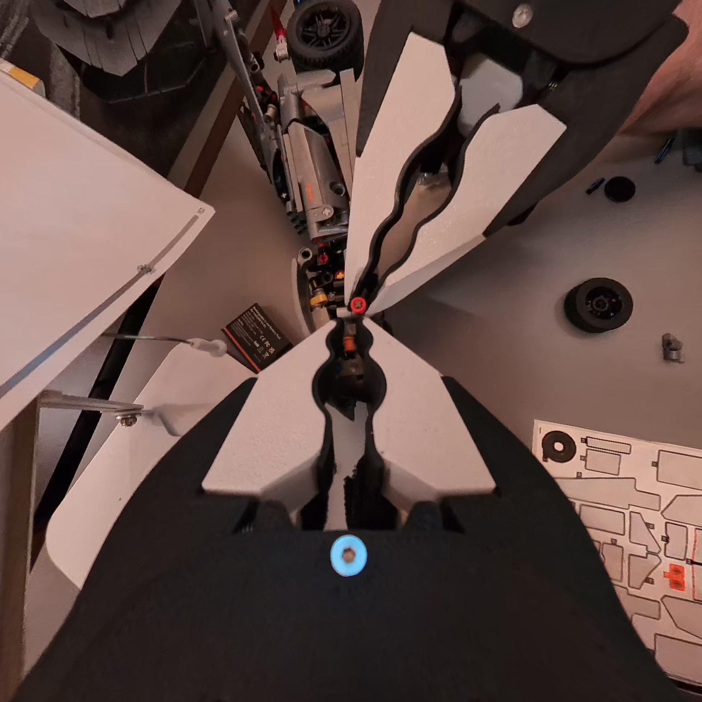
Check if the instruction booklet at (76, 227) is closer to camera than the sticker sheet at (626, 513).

yes

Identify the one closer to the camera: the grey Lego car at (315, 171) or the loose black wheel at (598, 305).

the grey Lego car

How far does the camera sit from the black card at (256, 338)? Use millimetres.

approx. 259 mm

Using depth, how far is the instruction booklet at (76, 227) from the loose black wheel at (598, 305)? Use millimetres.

approx. 330 mm

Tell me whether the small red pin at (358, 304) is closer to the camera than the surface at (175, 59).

yes

